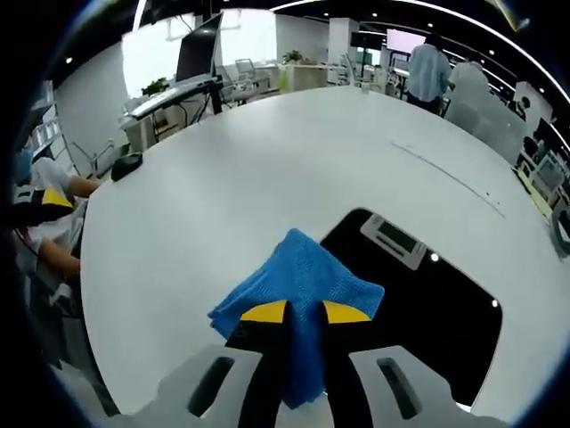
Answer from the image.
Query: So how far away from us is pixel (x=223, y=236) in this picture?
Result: around 18.9 cm
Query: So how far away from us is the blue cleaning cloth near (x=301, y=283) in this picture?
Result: around 12.0 cm
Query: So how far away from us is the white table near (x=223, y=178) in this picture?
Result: around 25.7 cm
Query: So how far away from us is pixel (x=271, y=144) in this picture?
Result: around 31.8 cm
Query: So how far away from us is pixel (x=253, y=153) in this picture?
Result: around 29.9 cm
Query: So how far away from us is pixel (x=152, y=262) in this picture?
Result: around 16.5 cm
